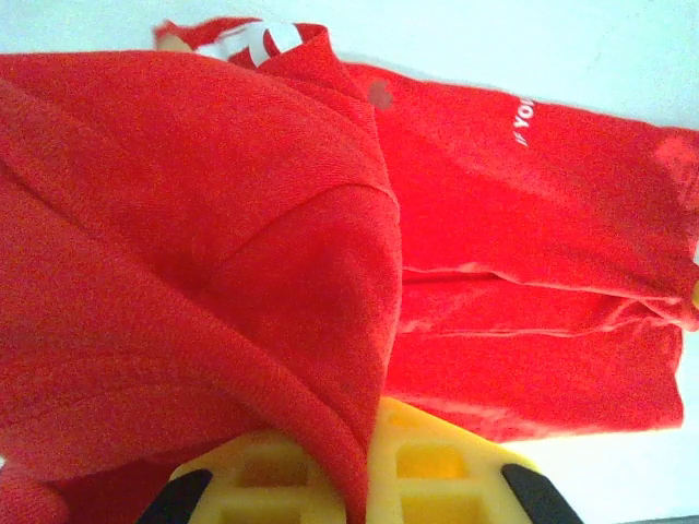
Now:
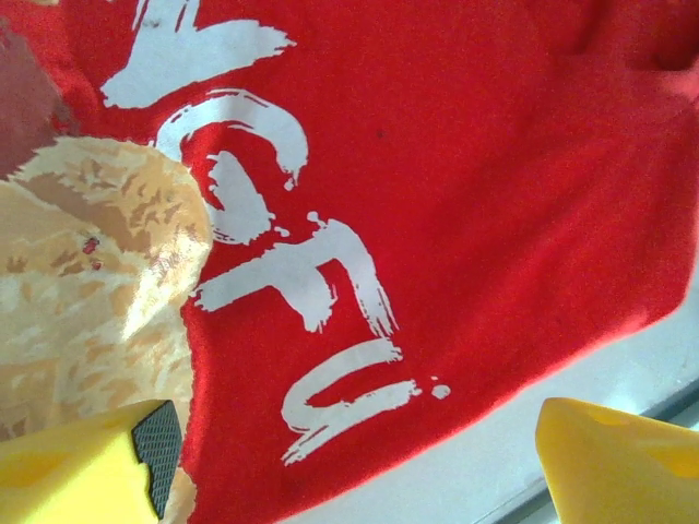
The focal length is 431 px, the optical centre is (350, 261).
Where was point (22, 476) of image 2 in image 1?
on the gripper
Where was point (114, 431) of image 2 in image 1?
on the gripper
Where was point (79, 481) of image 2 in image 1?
on the gripper
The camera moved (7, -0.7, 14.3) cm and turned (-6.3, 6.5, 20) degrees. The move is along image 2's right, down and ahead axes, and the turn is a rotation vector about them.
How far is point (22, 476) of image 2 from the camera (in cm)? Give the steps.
Match in image 1: it moves with the camera, so can't triangulate
Estimated depth: about 6.4 cm
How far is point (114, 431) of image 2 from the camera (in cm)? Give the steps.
Match in image 1: it moves with the camera, so can't triangulate
Estimated depth: about 7.5 cm
